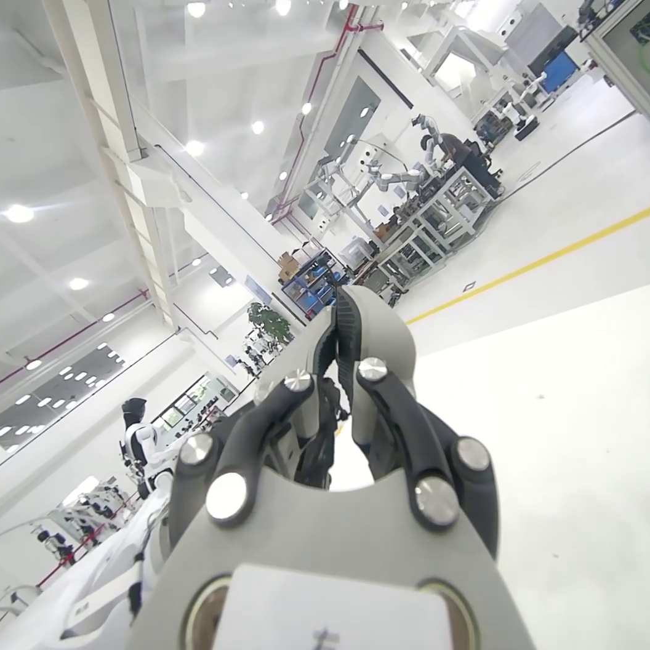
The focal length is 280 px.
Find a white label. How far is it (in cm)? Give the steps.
Position in the image: (274, 608)
Edges: (224, 607), (445, 607)
Size in the image = 445 - 224 = 221 px
Real size ≈ 3.9 cm
Distance from the camera = focal length × real size / size in the image = 280 × 3.9 / 221 = 4.9 cm
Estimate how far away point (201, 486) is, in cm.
7.1
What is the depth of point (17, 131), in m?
3.498
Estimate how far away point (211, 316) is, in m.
7.235
